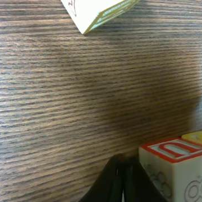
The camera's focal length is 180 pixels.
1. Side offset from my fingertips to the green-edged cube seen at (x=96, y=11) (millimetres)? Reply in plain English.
Just about 9 millimetres left.
